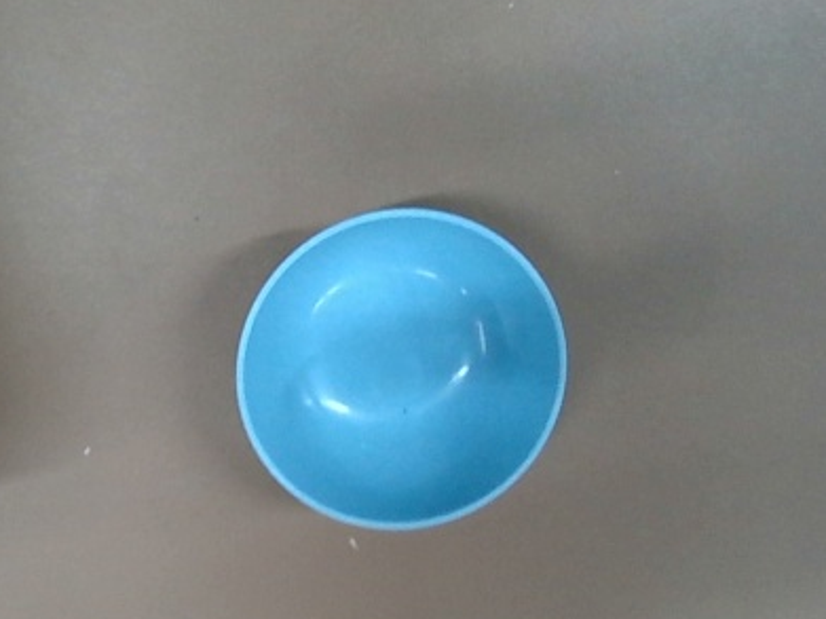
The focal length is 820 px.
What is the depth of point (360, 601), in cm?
42.7
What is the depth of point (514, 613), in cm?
43.1
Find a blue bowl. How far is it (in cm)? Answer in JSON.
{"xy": [404, 341], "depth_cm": 37.0}
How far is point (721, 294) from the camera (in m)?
0.38
